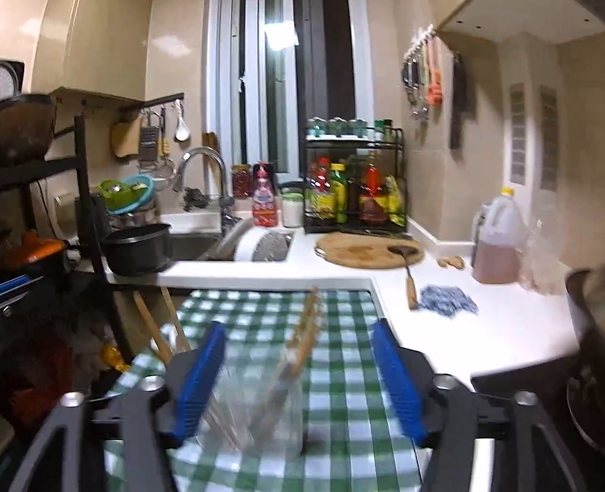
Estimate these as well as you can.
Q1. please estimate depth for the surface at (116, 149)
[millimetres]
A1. 1198 mm

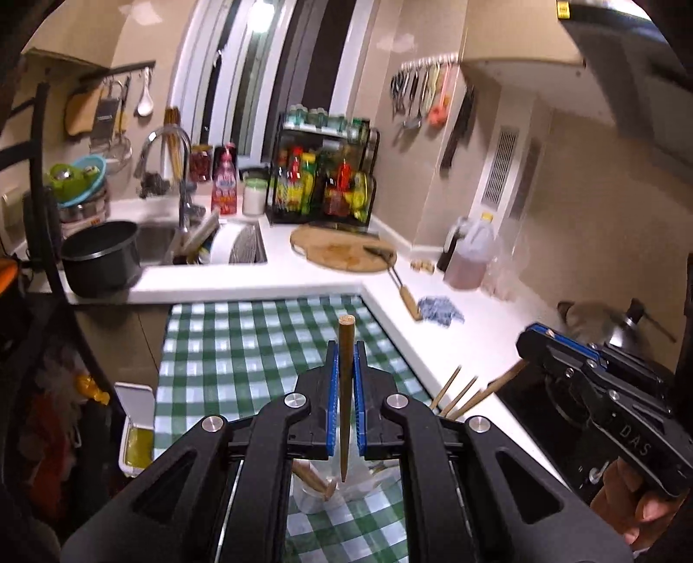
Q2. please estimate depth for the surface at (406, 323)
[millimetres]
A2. 579 mm

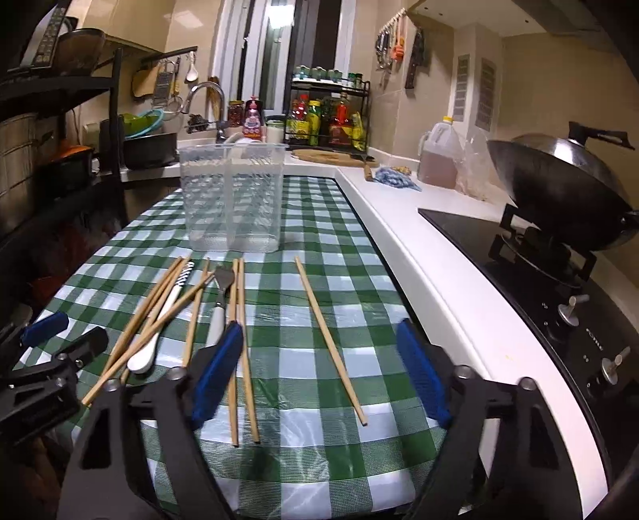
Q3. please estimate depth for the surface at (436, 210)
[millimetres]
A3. 462 mm

